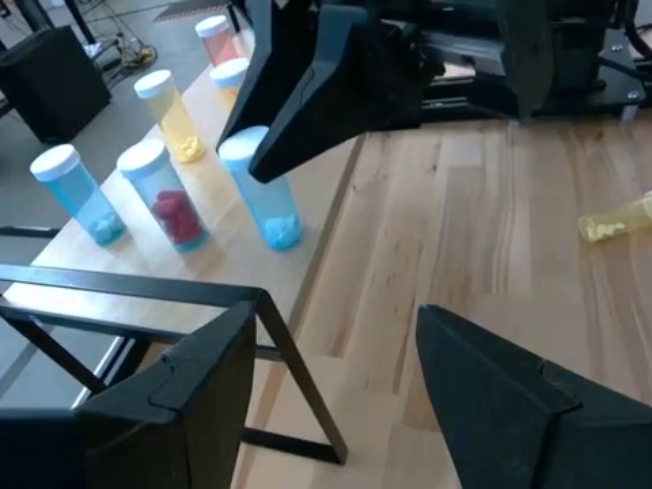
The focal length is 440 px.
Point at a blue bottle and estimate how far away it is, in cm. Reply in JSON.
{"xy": [59, 170], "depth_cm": 24.0}
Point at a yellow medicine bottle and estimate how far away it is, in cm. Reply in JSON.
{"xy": [155, 87], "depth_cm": 28.8}
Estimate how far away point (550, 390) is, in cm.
6.5
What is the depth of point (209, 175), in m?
0.302
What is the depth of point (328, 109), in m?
0.180
